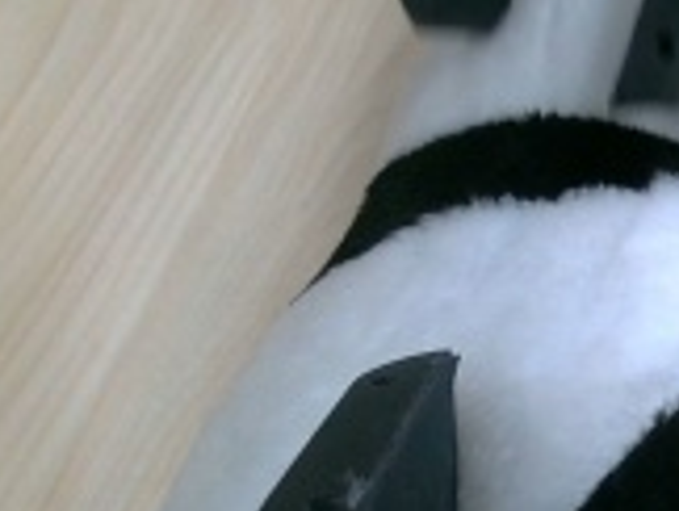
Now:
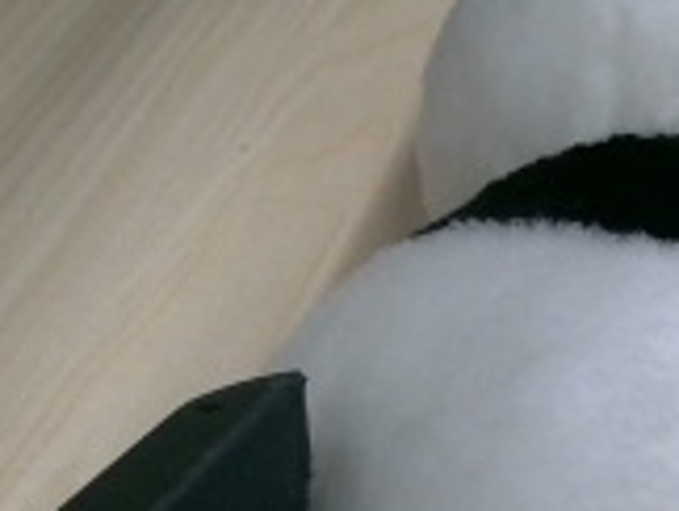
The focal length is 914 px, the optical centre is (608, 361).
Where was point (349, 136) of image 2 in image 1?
hidden
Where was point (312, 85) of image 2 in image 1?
[359, 139]
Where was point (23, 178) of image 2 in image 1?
[107, 244]
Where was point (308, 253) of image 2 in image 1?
hidden
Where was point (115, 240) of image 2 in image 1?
[194, 300]
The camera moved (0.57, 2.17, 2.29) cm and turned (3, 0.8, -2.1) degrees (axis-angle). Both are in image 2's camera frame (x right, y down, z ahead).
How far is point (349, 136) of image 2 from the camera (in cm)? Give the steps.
In image 1: hidden, so can't triangulate
Estimated depth ≈ 24.7 cm
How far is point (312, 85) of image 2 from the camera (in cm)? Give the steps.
In image 1: (359, 139)
Lens distortion: small
With the camera's turn undone = (359, 139) rotated by (-3, -0.8, 2.1) degrees = (356, 179)
Parallax in y = 179 − 85 = 94 px
Pixels from centre = 179 − 361 = -182 px
Depth = (focal length × move down − pixels from centre × move ahead) ÷ parallax = (914 × 2.17 − (-182) × 2.29) ÷ 94 = (1983.38 − (-416.78)) ÷ 94 = 2400.16 ÷ 94 = 25.5 cm
